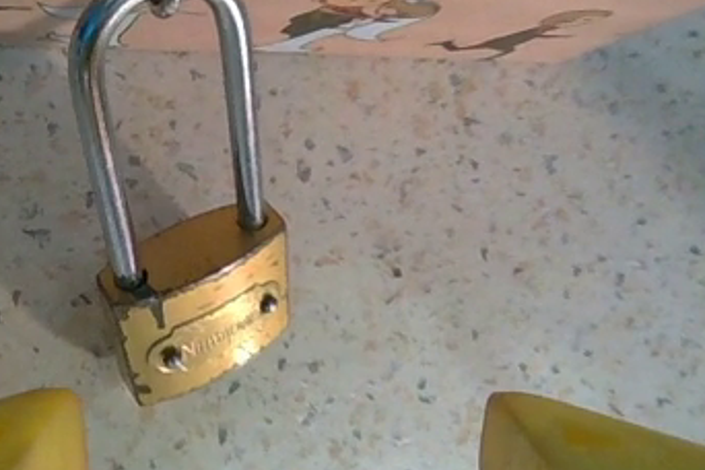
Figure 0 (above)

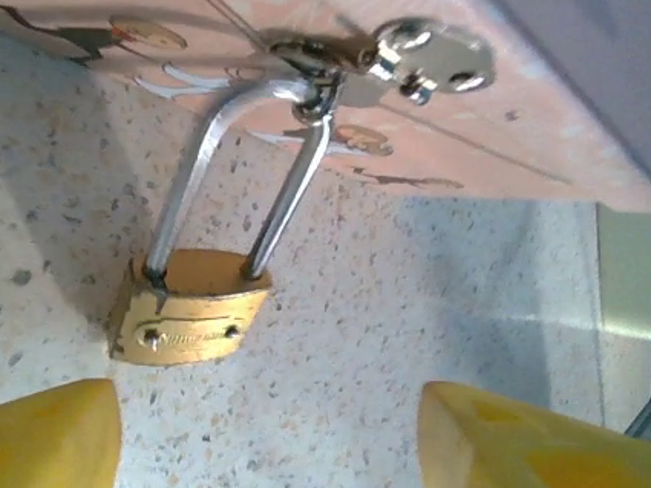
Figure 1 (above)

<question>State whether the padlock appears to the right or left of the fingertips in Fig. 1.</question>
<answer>left</answer>
